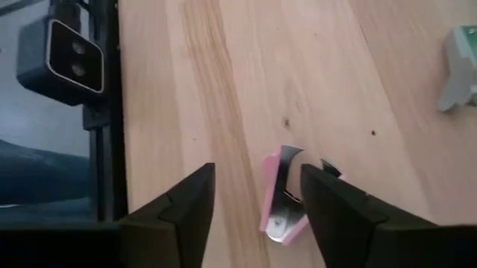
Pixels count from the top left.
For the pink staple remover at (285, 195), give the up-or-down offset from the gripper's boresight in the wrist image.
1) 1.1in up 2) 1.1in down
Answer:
2
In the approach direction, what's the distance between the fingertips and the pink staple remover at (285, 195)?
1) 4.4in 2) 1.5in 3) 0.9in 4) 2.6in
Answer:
3
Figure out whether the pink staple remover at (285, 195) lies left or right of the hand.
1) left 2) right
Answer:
2
